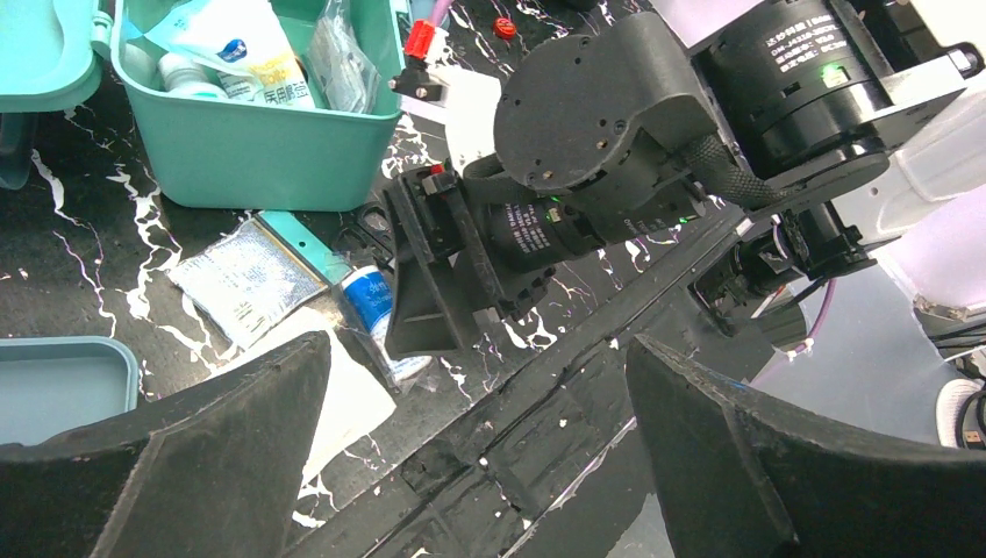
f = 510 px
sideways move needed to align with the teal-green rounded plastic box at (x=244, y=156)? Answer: 14.8 centimetres left
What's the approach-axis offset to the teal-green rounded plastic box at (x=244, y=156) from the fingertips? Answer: roughly 18.1 centimetres
